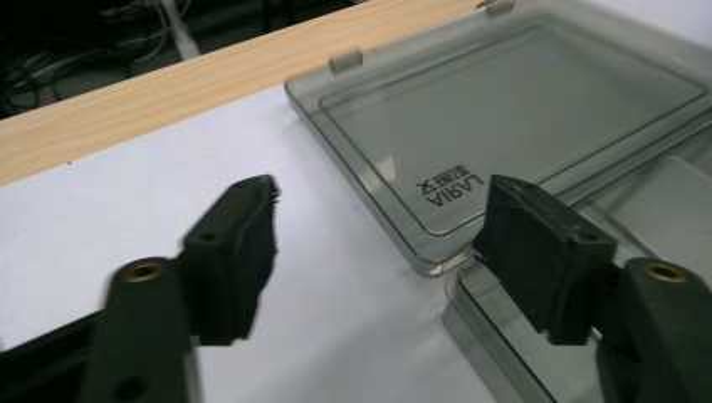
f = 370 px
please estimate depth for the lid at pixel (513, 109)
Roughly is fine. Reply in plain English.
Answer:
The lid at pixel (513, 109) sits 214 millimeters from the camera.
please estimate depth for the point at (289, 212)
Roughly is fine. Reply in plain English.
Answer:
The point at (289, 212) sits 177 millimeters from the camera.
please estimate depth for the point at (81, 46)
Roughly is fine. Reply in plain English.
Answer:
The point at (81, 46) sits 1393 millimeters from the camera.
please estimate depth for the point at (39, 133)
Roughly is fine. Reply in plain English.
Answer:
The point at (39, 133) sits 247 millimeters from the camera.
